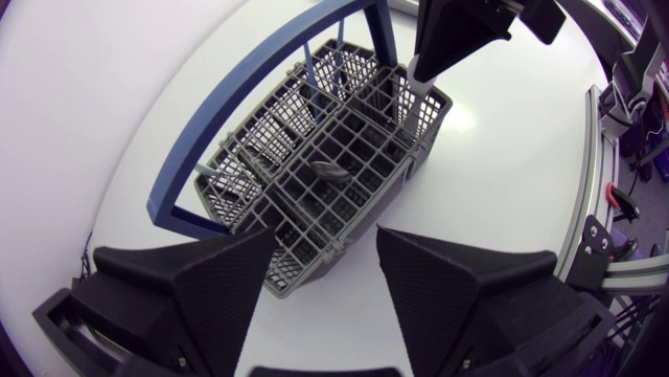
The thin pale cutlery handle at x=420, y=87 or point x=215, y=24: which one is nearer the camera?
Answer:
the thin pale cutlery handle at x=420, y=87
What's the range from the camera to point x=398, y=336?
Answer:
224 mm
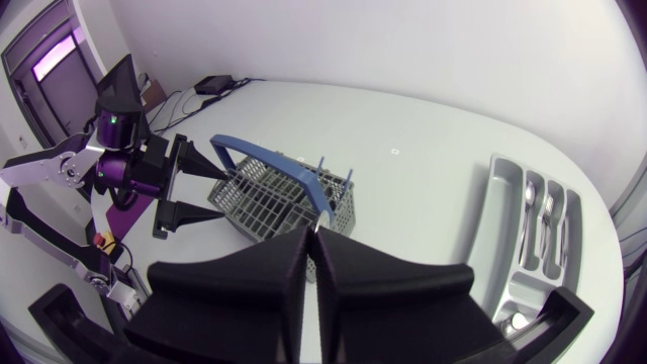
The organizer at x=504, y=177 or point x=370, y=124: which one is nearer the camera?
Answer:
the organizer at x=504, y=177
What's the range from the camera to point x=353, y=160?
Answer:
538 mm
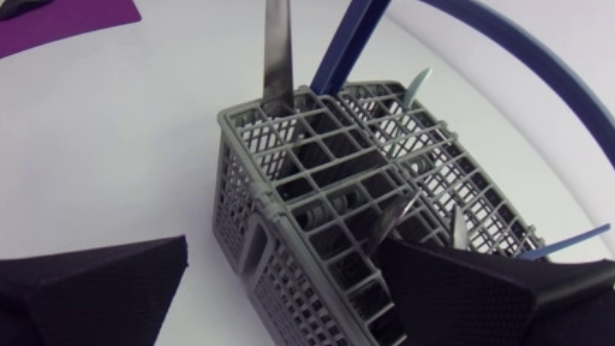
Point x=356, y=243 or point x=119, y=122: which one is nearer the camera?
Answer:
point x=356, y=243
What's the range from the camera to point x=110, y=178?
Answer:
244 mm
